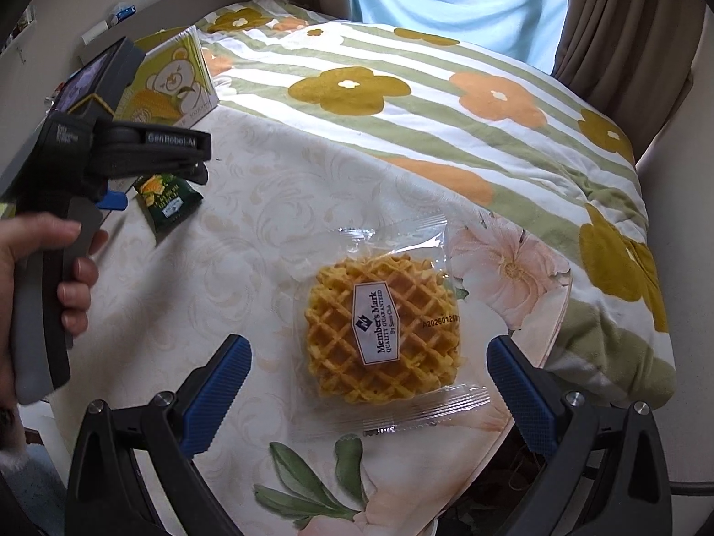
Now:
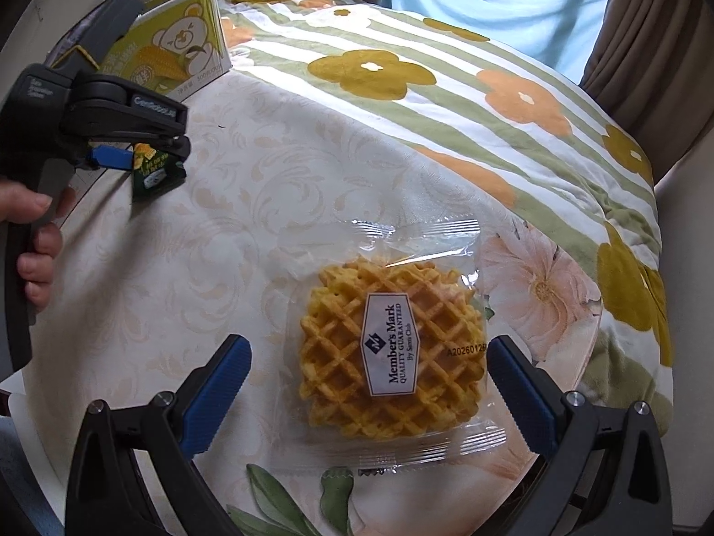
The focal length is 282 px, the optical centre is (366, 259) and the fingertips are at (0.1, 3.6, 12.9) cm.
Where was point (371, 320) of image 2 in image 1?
[359, 305]
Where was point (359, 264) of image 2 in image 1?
[347, 263]
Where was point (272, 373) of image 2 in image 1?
[285, 360]
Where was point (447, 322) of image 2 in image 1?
[422, 301]
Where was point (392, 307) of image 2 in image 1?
[374, 293]
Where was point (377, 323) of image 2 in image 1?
[363, 307]
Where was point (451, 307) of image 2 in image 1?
[424, 288]
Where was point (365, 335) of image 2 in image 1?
[355, 317]
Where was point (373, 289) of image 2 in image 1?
[359, 281]
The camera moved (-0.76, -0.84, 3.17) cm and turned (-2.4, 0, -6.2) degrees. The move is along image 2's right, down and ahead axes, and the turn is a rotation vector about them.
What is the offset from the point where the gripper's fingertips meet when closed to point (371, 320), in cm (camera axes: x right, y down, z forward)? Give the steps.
Same point in image 1: (359, 305)
Lens distortion: small
Without the rotation = (359, 305) rotated by (2.4, 0, 6.2) degrees = (355, 292)
Disparity in y = 292 − 320 = -28 px
Pixels from centre = 292 − 259 = 33 px
Depth = (focal length × move down − pixels from centre × move ahead) / disparity = (282 × (-0.84) − 33 × 3.17) / (-28) = (-236.88 − 104.61) / (-28) = -341.49 / (-28) = 12.2 cm
Right of the camera = (x − centre x) × depth / focal length = (371 − 366) × 12.2 / 282 = 0.2 cm
Down from the camera = (y − centre y) × depth / focal length = (320 − 259) × 12.2 / 282 = 2.6 cm
Offset = (right, down, depth) − fingertips = (0.2, 2.6, 12.2) − (0.1, 3.6, 12.9) = (0.1, -1.0, -0.7) cm
Between the fingers? maybe
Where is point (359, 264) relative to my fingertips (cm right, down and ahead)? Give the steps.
Same point in image 1: (347, 263)
Lens distortion: small
Without the rotation = (347, 263) rotated by (2.4, 0, 6.2) degrees = (347, 249)
Disparity in y = 249 − 264 = -15 px
Pixels from centre = 249 − 259 = -10 px
Depth = (focal length × move down − pixels from centre × move ahead) / disparity = (282 × (-0.84) − (-10) × 3.17) / (-15) = (-236.88 − (-31.7)) / (-15) = -205.18 / (-15) = 13.7 cm
Right of the camera = (x − centre x) × depth / focal length = (359 − 366) × 13.7 / 282 = -0.3 cm
Down from the camera = (y − centre y) × depth / focal length = (264 − 259) × 13.7 / 282 = 0.2 cm
Offset = (right, down, depth) − fingertips = (-0.3, 0.2, 13.7) − (0.1, 3.6, 12.9) = (-0.4, -3.4, 0.8) cm
Between the fingers? no
